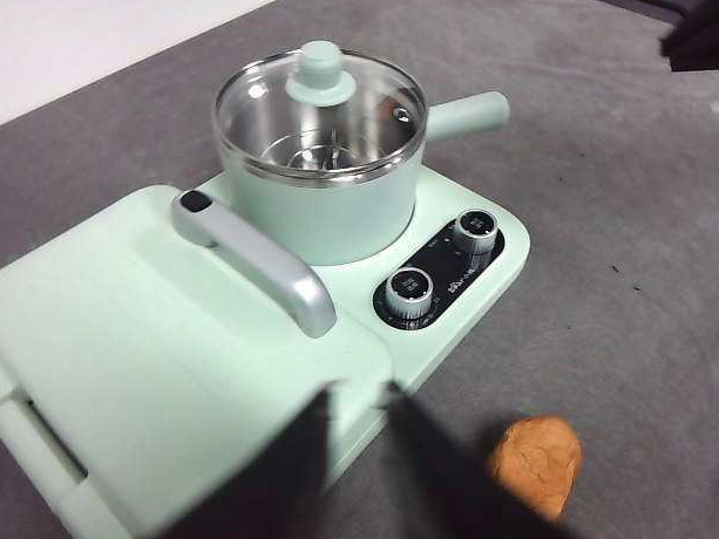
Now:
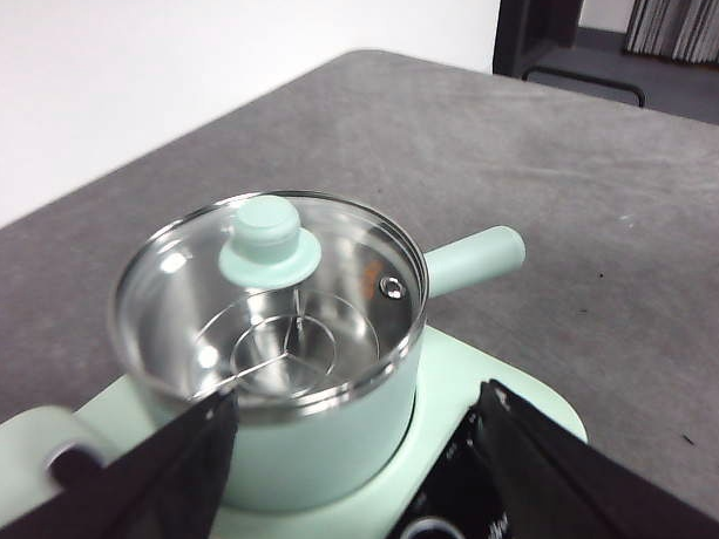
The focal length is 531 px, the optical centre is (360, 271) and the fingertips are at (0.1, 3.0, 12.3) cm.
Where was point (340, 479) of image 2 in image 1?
[355, 245]
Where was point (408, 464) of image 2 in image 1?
[402, 248]
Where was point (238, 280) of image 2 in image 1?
[299, 99]
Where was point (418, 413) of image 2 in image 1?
[413, 220]
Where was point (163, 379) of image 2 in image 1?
[251, 154]
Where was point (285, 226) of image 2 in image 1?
[333, 61]
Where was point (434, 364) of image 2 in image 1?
[430, 193]
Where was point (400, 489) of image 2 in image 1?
[394, 260]
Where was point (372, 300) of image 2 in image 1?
[385, 134]
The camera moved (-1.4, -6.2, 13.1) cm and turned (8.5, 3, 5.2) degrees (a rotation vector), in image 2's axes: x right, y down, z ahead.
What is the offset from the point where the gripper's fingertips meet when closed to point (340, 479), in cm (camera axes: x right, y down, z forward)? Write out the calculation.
Same point in image 1: (355, 245)
Lens distortion: small
Corrected for the turn = (355, 245) rotated by (-8.5, -3, -5.2) degrees = (328, 326)
Parallax in y = 326 - 479 = -153 px
Pixels from centre = 326 - 271 = 55 px
Depth = (focal length × move down - pixels from centre × move ahead) / parallax = (531 × (-6.2) - 55 × 13.1) / (-153) = (-3292.2 - 720.5) / (-153) = -4012.7 / (-153) = 26.2 cm
Right of the camera = (x - centre x) × depth / focal length = (340 - 360) × 26.2 / 531 = -1.0 cm
Down from the camera = (y - centre y) × depth / focal length = (479 - 271) × 26.2 / 531 = 10.3 cm
From the fingertips = (right, down, depth) - fingertips = (-1.0, 10.3, 26.2) - (0.1, 3.0, 12.3) = (-1.1, 7.3, 13.9) cm
Between the fingers? no
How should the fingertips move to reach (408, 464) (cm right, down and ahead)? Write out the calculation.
Same point in image 1: (402, 248)
Lens distortion: small
Corrected for the turn = (402, 248) rotated by (-8.5, -3, -5.2) degrees = (376, 324)
Parallax in y = 324 - 464 = -140 px
Pixels from centre = 324 - 271 = 53 px
Depth = (focal length × move down - pixels from centre × move ahead) / parallax = (531 × (-6.2) - 53 × 13.1) / (-140) = (-3292.2 - 694.3) / (-140) = -3986.5 / (-140) = 28.5 cm
Right of the camera = (x - centre x) × depth / focal length = (408 - 360) × 28.5 / 531 = 2.6 cm
Down from the camera = (y - centre y) × depth / focal length = (464 - 271) × 28.5 / 531 = 10.4 cm
From the fingertips = (right, down, depth) - fingertips = (2.6, 10.4, 28.5) - (0.1, 3.0, 12.3) = (2.5, 7.4, 16.2) cm
Between the fingers? no
